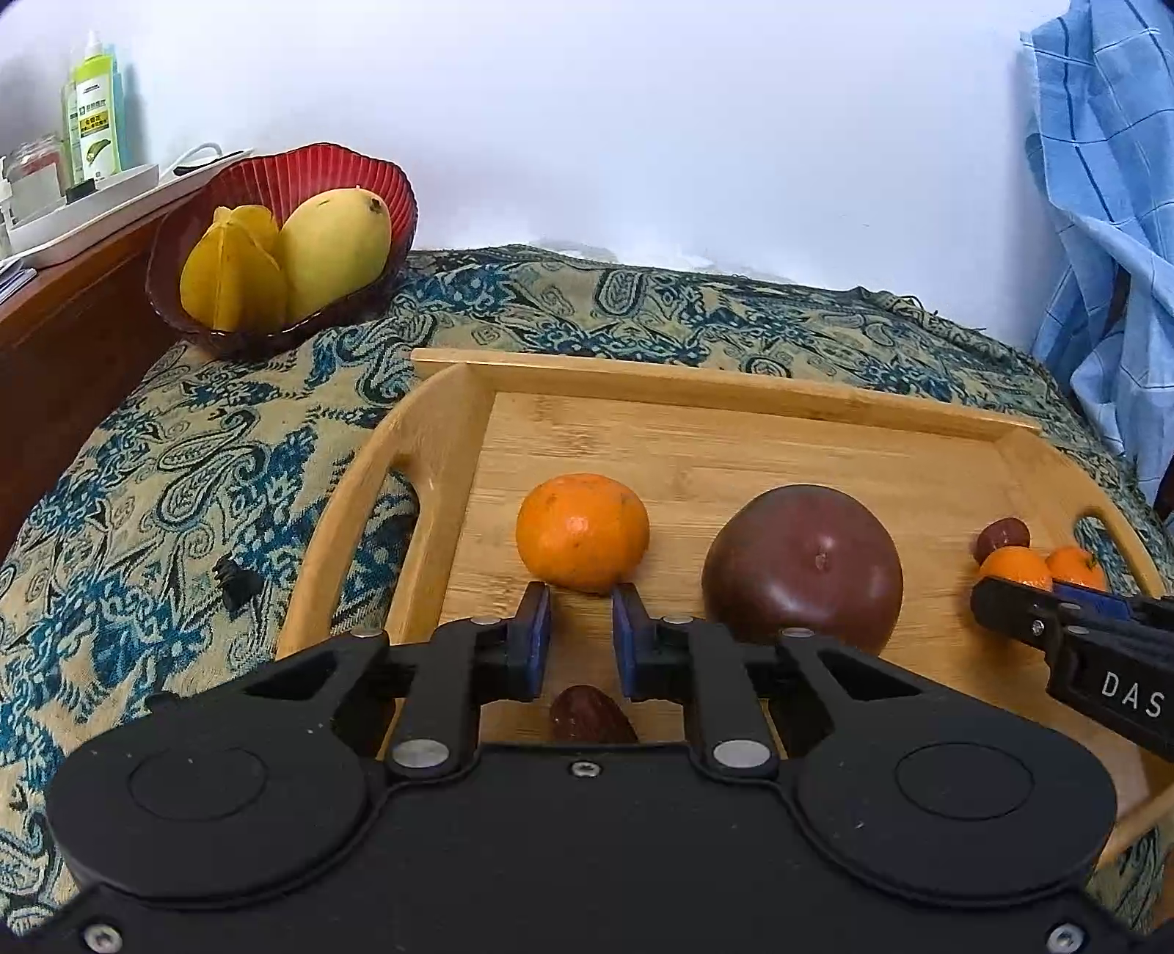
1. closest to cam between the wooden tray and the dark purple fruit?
dark purple fruit
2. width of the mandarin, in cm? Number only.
4.2
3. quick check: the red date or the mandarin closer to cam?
red date
